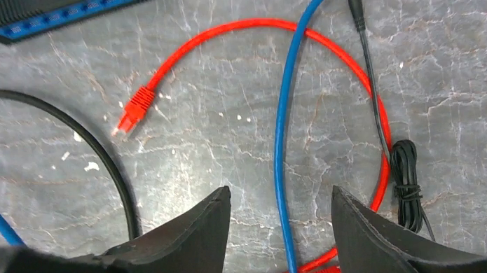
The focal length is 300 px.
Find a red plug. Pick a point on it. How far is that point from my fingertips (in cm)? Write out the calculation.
Where the fingertips would meet: at (280, 192), depth ≈ 14.9 cm
Red plug: at (136, 107), depth ≈ 21.5 cm
Forward = object depth - fingertip depth = 21.5 - 14.9 = 6.6 cm
Right of the fingertips ≈ -10.3 cm
Down from the fingertips ≈ -5.3 cm
Distance = √(forward² + right² + down²) = √(6.6² + (-10.3)² + (-5.3)²) = 13.3 cm
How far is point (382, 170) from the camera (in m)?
0.214
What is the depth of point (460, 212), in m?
0.217
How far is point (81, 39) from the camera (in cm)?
22.4
